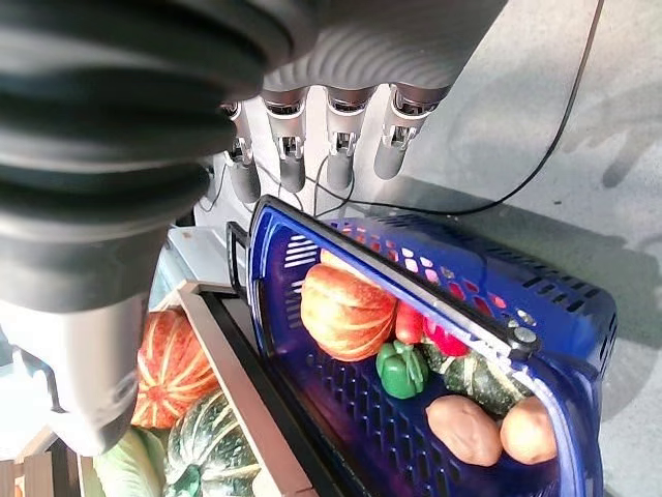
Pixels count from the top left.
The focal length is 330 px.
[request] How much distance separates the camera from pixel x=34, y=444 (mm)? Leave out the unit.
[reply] 670
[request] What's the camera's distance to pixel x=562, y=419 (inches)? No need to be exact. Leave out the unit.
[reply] 8
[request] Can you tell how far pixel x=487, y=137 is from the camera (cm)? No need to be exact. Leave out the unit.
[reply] 55
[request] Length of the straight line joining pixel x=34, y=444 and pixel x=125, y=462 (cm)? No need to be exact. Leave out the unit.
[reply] 27
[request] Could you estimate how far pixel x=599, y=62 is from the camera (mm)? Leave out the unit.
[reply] 419
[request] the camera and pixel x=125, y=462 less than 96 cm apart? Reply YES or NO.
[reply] YES.
